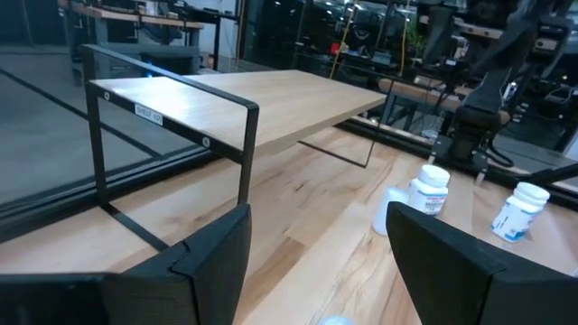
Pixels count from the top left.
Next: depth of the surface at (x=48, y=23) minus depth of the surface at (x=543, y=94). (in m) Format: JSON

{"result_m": 1.24}

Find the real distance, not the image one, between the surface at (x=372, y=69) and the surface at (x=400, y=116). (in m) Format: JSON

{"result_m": 0.90}

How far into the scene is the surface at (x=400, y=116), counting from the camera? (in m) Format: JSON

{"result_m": 2.71}

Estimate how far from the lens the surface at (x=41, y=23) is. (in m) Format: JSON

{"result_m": 3.17}

